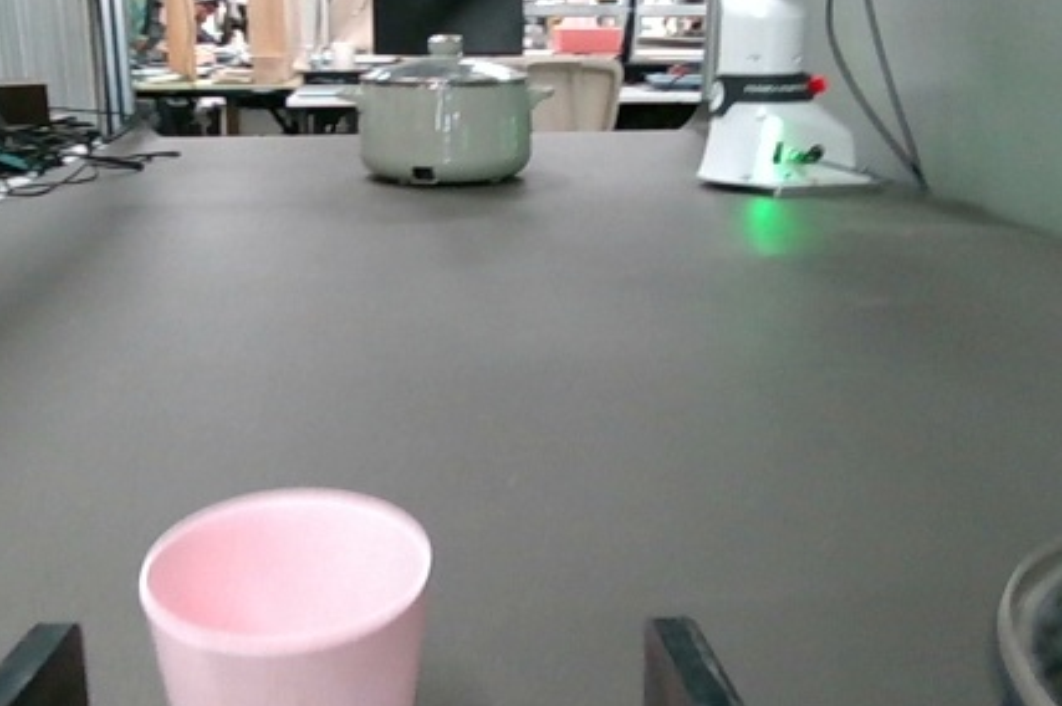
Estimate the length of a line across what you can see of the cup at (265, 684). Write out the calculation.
True span ≈ 6.3 cm
Endpoints: (165, 684), (414, 684)
Span in the image = 414 - 165 = 249 px
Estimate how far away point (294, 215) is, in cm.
112.9
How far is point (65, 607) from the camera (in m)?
0.378
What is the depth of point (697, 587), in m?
0.387
